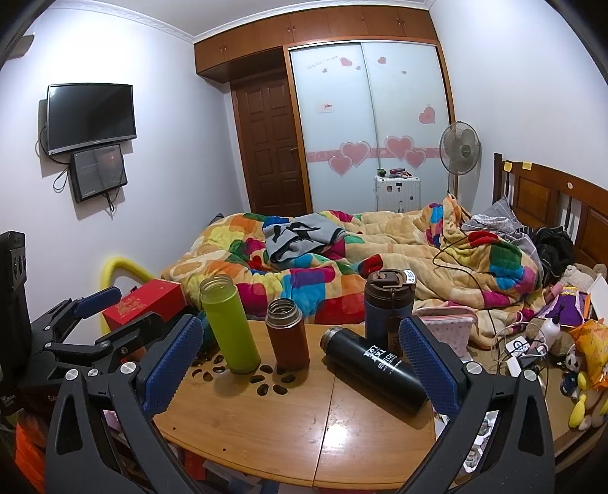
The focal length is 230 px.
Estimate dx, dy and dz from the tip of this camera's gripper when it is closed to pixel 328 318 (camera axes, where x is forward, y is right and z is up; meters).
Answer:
(0.522, 0.084, -0.152)

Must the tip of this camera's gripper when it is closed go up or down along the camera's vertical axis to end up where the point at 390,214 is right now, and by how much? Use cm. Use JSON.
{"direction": "up", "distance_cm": 25.1}

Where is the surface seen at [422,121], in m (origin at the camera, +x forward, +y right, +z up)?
(1.727, 1.164, 1.229)

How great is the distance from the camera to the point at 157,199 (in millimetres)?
1569

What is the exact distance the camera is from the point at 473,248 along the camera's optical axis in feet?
2.145

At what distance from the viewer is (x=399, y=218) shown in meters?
1.107

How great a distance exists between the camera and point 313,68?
1.733 meters

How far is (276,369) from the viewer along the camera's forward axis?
385 mm

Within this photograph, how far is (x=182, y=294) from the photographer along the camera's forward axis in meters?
0.745

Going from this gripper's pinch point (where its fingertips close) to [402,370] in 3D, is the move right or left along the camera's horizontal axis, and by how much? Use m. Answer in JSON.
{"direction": "right", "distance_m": 0.143}

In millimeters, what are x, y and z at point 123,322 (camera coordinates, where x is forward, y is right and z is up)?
(509, -495, -199)

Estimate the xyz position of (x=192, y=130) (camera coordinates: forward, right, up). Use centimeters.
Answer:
(193.3, -105.4, 121.0)

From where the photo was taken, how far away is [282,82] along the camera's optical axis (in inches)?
90.42

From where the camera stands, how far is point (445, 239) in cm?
79.8

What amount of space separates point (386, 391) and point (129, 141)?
74.56 inches

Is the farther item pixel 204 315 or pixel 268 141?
pixel 268 141

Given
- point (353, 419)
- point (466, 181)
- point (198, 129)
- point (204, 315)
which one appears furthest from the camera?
point (198, 129)

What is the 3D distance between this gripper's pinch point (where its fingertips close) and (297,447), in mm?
253

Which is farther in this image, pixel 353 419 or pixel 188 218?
pixel 188 218

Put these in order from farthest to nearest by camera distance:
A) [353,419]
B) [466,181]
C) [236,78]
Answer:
[236,78]
[466,181]
[353,419]

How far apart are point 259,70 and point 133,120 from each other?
1.792 meters

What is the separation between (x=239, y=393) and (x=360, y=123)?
222.8cm

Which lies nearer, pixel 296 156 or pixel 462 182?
pixel 462 182

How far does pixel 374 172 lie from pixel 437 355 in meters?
2.250

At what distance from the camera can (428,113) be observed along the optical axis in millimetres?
1678

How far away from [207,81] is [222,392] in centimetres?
298.2

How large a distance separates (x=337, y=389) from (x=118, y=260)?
4.802 feet
